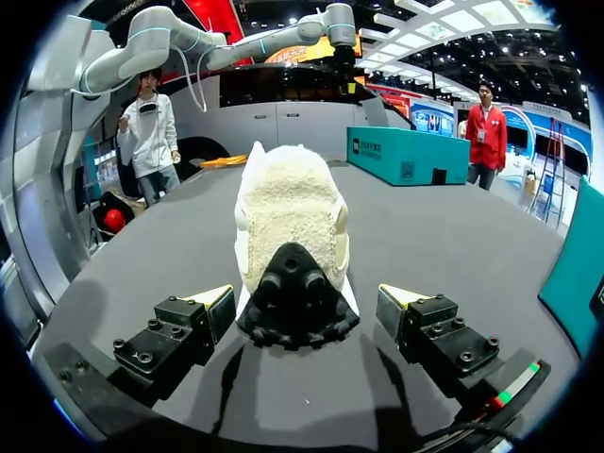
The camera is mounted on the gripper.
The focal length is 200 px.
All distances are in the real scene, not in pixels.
The distance from point column 261, row 225 to point column 428, row 228 is 26.1 cm.
Of point column 428, row 228 and point column 273, row 245, the one sitting further away is point column 428, row 228.
Point column 382, row 194 appears at a camera distance of 39.5 cm.
The distance from the camera to point column 292, row 141 is 246.6 cm.
Point column 271, row 69 has a depth from the camera of 206.1 cm.
